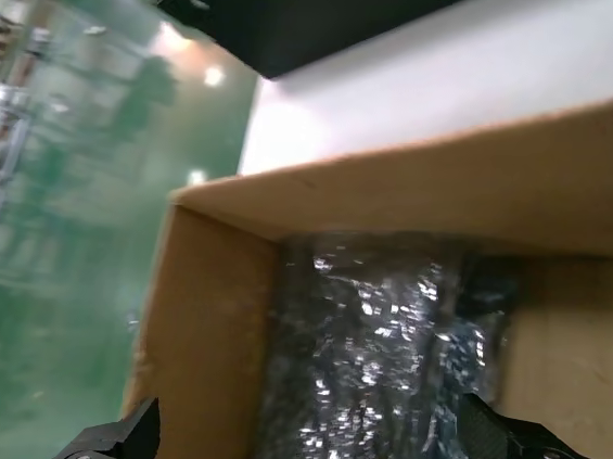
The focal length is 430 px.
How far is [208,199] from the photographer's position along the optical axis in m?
0.27

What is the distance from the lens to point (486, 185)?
0.600ft

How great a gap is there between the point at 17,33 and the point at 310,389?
4527 mm

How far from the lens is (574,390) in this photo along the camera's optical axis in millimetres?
234

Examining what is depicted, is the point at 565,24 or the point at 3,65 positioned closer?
the point at 565,24

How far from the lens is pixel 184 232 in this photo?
0.28 meters

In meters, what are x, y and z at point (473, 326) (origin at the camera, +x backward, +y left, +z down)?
(-0.260, -0.101, 0.058)

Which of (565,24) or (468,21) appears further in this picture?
(468,21)

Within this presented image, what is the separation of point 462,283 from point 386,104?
19.3 centimetres

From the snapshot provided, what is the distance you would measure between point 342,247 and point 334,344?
0.07 metres

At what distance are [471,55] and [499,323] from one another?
217 mm

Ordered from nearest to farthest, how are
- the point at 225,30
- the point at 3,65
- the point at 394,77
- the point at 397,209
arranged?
1. the point at 397,209
2. the point at 394,77
3. the point at 225,30
4. the point at 3,65

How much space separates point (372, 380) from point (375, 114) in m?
0.24

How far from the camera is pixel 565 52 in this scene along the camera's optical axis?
295mm

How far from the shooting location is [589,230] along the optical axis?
21.2 cm

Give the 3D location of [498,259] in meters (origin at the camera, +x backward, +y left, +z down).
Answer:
(-0.276, -0.123, 0.019)

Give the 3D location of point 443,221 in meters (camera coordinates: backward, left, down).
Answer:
(-0.239, -0.076, -0.004)

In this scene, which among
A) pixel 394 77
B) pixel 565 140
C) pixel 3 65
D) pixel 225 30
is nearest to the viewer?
pixel 565 140

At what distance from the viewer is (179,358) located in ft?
0.91

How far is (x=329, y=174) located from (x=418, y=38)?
0.847 ft

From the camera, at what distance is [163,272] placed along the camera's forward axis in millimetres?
270

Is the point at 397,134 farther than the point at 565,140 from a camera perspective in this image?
Yes

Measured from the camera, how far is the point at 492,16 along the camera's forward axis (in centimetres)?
34.3
